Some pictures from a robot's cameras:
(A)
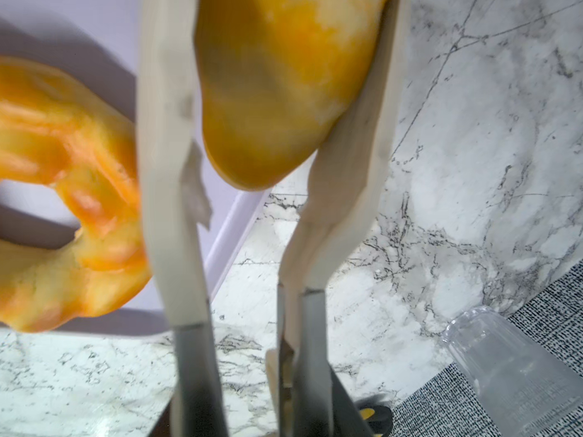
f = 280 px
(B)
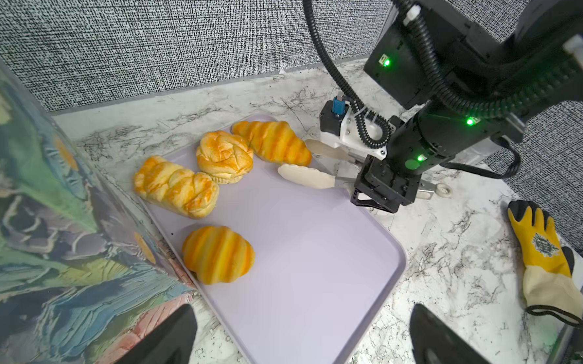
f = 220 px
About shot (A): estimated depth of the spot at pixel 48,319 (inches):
4.3
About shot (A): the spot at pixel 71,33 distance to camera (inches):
3.3
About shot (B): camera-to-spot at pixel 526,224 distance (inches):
16.0
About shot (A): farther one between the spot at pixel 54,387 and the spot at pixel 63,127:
spot at pixel 54,387
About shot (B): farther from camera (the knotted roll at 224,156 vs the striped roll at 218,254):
knotted roll
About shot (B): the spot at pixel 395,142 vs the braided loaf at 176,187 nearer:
spot at pixel 395,142
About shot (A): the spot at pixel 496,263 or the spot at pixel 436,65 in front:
spot at pixel 436,65
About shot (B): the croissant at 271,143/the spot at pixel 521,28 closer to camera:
spot at pixel 521,28
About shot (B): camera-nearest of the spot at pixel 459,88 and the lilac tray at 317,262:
spot at pixel 459,88
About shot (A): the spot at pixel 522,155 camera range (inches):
8.4
